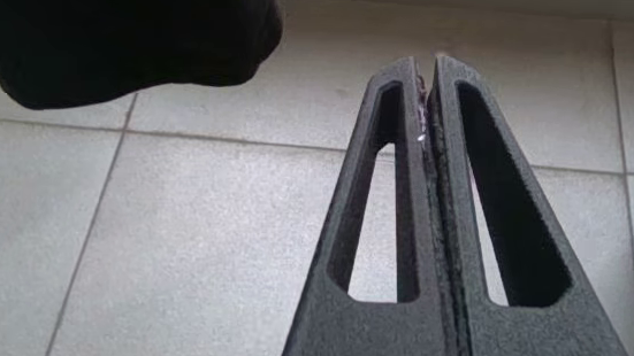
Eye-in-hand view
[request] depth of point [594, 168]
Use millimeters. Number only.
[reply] 848
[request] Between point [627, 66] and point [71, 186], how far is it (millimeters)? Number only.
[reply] 683
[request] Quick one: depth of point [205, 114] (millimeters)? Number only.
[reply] 904
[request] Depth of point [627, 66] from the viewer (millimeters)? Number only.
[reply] 915
